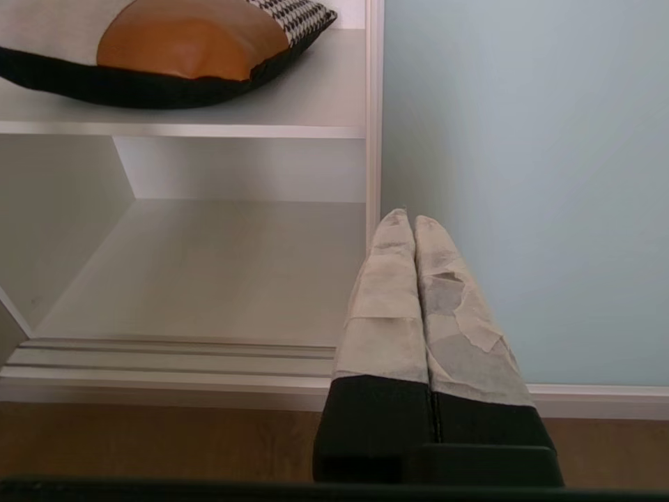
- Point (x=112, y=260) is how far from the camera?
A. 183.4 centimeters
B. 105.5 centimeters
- B
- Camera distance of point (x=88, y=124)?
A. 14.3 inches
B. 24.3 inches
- B
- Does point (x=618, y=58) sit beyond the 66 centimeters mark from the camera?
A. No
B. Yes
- A
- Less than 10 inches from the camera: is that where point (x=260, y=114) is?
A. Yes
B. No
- B
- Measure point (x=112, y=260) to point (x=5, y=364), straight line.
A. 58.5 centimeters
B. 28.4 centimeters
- B
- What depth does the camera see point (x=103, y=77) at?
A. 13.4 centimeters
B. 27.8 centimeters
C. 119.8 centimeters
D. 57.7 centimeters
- D
